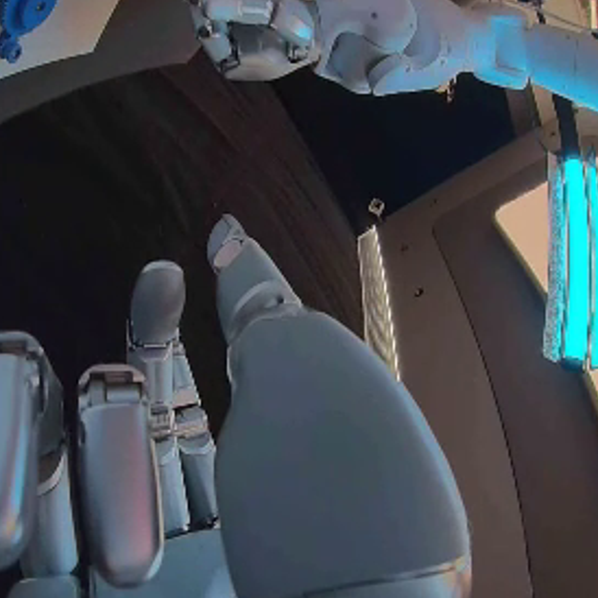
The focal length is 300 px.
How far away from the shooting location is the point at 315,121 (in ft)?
8.38

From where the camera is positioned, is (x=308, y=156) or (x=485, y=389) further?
(x=308, y=156)

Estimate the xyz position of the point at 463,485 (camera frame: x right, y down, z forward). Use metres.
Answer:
(0.843, 0.682, 1.215)

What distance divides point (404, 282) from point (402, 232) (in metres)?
0.55

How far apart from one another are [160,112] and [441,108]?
234.4 centimetres

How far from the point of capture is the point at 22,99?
0.707 ft

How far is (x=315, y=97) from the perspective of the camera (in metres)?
2.43

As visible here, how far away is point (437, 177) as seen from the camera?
2.67 m

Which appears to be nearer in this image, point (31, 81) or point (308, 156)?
point (31, 81)

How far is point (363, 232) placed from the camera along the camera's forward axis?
313.5cm

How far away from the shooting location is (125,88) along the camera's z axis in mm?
919

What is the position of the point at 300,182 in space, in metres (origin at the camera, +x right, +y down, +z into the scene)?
(0.022, -0.691, 2.136)

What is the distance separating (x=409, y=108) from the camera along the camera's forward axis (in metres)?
2.38

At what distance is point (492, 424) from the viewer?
1.30 metres

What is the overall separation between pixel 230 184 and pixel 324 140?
163.2 centimetres

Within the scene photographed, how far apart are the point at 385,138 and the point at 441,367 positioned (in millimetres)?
1733

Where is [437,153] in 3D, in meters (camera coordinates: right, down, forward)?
(1.315, -1.097, 2.550)

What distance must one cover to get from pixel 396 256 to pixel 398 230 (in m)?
0.30

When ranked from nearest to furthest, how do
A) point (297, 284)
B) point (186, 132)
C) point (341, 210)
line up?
point (186, 132)
point (297, 284)
point (341, 210)

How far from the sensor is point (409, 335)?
78.91 inches

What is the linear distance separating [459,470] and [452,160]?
2219mm

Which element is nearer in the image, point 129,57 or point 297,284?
point 129,57

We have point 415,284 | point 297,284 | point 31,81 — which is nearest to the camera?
point 31,81
